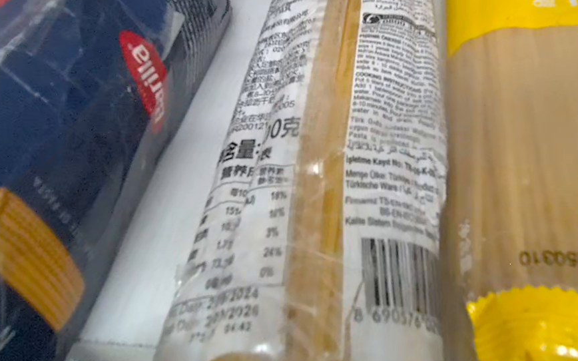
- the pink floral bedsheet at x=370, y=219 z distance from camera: not in view
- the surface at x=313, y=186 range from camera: 12 centimetres
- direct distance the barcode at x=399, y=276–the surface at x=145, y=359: 8 centimetres
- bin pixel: not in view
